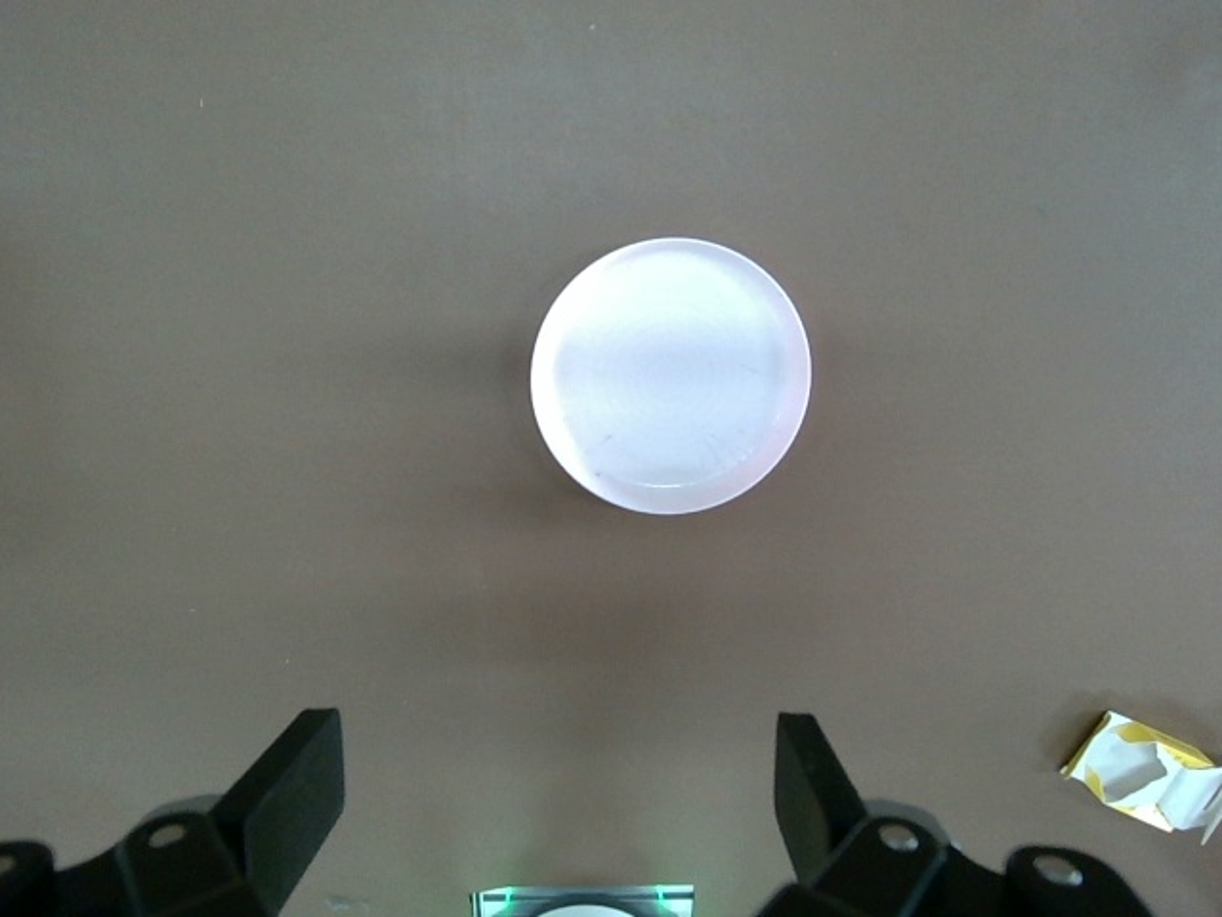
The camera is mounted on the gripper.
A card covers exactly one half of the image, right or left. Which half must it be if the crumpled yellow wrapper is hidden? right
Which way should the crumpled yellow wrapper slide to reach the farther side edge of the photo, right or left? left
